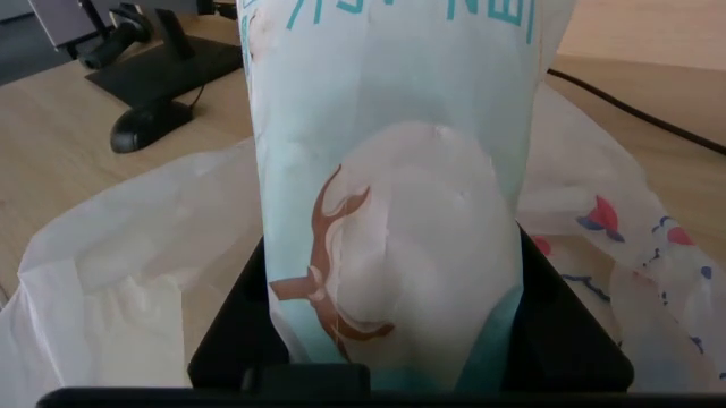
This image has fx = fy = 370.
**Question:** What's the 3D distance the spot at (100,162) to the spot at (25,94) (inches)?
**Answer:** 13.6in

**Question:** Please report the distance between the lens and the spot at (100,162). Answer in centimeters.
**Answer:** 40.7cm

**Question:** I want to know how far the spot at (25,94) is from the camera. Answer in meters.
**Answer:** 0.596m

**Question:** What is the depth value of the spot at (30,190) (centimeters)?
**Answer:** 37.5cm

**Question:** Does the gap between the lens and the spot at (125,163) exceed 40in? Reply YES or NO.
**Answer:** NO

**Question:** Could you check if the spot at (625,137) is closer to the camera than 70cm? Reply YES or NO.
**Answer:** YES

